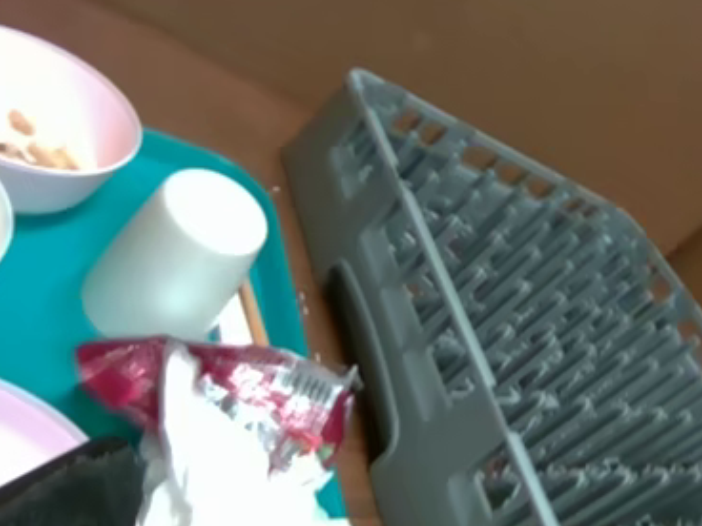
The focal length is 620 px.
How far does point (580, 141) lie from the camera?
79.7 centimetres

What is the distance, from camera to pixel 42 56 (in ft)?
1.275

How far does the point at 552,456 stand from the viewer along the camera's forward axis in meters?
0.484

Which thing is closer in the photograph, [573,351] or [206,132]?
[206,132]

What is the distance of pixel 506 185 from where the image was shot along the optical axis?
26.26 inches

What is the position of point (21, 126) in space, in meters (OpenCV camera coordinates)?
(-0.190, -0.080, 0.387)

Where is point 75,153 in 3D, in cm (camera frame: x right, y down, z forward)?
(-16.6, -6.7, 40.1)

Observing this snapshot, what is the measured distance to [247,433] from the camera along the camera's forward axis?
299 mm

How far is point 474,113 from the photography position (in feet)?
2.397

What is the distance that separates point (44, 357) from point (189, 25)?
0.385m

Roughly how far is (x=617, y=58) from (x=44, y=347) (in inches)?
26.48

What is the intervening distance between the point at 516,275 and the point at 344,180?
0.209 meters

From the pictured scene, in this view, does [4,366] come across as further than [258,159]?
No

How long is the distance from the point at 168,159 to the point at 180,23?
194 mm

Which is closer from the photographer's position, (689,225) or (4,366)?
(4,366)

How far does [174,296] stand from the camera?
32.3 cm

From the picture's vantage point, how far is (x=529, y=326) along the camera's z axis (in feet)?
1.980

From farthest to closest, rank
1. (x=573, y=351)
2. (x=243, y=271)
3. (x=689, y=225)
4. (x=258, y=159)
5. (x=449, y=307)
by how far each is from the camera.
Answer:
(x=689, y=225), (x=573, y=351), (x=258, y=159), (x=449, y=307), (x=243, y=271)

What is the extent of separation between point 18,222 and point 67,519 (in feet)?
1.027

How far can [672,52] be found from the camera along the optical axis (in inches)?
28.25

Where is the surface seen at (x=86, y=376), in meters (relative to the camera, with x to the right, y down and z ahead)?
(-0.113, 0.049, 0.286)

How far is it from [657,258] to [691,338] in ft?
0.387

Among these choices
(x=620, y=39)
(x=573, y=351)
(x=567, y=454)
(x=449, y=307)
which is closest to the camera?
(x=449, y=307)
